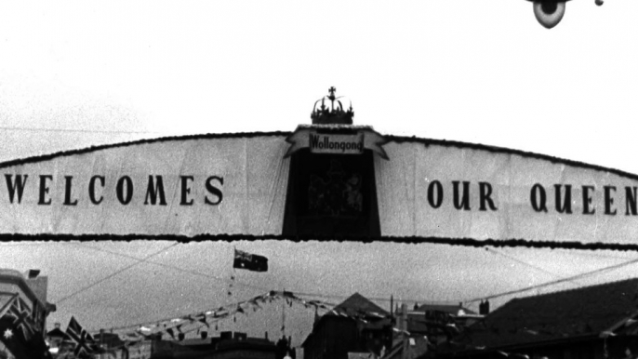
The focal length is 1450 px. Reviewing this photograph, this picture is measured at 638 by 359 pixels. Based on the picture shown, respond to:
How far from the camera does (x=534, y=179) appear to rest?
18359mm

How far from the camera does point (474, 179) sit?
18.2 metres

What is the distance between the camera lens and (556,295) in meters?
57.2

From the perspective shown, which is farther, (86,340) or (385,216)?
(86,340)

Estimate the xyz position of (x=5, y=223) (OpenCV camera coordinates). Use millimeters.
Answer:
(-3911, 550, 18047)

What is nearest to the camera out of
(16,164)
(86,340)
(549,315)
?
(16,164)

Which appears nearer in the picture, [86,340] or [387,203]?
[387,203]

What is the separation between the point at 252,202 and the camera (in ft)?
59.6

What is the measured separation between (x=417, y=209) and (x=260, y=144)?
2.12 meters

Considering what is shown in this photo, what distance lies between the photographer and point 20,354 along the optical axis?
1357 inches

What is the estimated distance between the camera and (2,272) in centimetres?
5778

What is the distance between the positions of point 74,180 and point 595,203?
6594mm

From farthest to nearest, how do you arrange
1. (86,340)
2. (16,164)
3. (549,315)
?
(549,315)
(86,340)
(16,164)

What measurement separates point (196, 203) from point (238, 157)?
30.5 inches

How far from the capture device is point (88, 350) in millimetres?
30250

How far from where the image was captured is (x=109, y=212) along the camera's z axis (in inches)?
710

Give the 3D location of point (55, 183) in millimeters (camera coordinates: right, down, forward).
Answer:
(-3288, 52, 18062)

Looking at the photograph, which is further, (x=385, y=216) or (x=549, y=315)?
(x=549, y=315)

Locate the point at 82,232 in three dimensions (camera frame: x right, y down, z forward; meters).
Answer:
(-2.97, 0.66, 18.16)

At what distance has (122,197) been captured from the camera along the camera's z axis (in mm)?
18047

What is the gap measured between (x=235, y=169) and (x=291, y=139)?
0.87 m

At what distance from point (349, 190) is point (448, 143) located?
141 centimetres

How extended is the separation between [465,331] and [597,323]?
13031 millimetres
